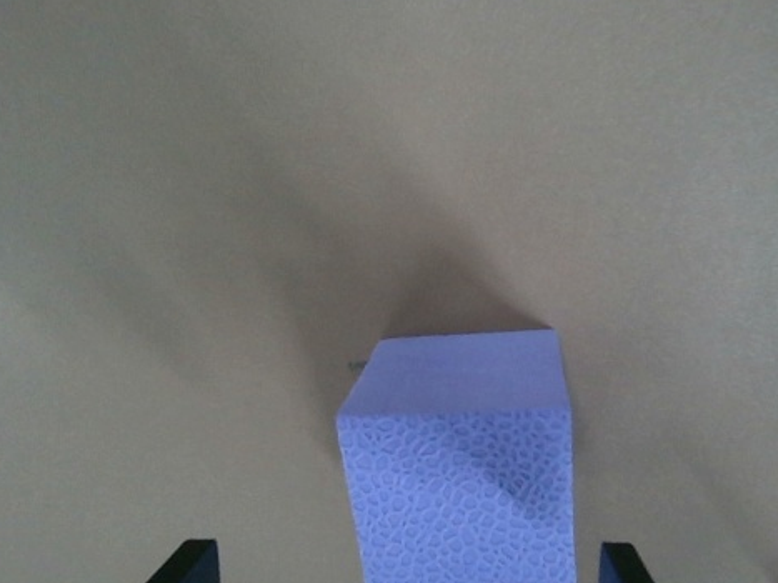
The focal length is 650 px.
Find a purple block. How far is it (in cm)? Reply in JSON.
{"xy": [453, 423], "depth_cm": 16.0}
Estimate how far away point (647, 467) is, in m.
0.229
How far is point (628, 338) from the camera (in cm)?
21.4
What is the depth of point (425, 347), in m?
0.209
